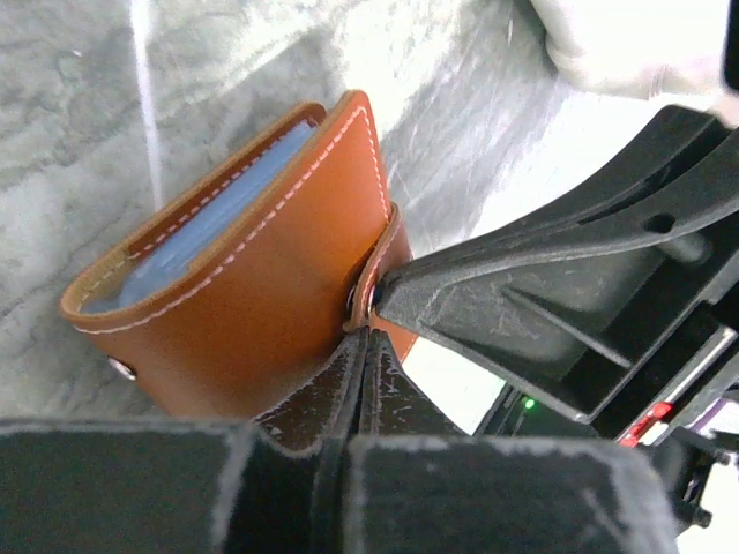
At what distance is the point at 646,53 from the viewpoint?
0.691 feet

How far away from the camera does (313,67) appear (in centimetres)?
12.1

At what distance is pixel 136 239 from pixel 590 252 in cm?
11.4

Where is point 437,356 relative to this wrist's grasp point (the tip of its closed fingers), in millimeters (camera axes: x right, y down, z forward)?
(35, 23, 107)

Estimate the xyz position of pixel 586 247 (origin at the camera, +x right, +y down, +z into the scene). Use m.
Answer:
(0.061, -0.008, 0.137)

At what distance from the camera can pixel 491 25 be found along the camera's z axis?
0.182m

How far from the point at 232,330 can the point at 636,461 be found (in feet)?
0.283

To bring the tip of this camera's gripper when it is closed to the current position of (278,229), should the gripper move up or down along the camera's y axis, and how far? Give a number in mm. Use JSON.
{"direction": "up", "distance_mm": 28}

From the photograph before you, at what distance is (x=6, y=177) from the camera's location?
3.13 inches

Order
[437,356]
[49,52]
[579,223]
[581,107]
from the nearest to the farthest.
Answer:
1. [49,52]
2. [579,223]
3. [437,356]
4. [581,107]

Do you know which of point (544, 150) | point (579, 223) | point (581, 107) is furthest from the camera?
point (581, 107)

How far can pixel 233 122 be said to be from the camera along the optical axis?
0.109 m

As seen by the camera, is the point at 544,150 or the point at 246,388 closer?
the point at 246,388

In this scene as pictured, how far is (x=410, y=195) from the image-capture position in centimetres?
17.9

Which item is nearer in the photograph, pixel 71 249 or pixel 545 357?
pixel 71 249

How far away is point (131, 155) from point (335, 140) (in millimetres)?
41

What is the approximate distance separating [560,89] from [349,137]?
19.9 centimetres

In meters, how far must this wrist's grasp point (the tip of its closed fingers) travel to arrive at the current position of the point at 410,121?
0.072

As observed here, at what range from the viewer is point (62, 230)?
89 millimetres

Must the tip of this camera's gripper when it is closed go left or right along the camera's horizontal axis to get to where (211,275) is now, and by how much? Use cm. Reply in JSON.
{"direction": "left", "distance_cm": 3.0}

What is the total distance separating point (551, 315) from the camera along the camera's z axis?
0.148m

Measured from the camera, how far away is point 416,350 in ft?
0.763

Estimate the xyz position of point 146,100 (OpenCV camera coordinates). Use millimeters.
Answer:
(-41, -32, 93)

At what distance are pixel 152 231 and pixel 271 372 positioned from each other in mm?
44

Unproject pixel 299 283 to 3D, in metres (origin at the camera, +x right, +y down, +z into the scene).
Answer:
(-0.016, 0.001, 0.116)

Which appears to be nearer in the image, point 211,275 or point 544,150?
point 211,275

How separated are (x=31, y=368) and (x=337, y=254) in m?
0.067
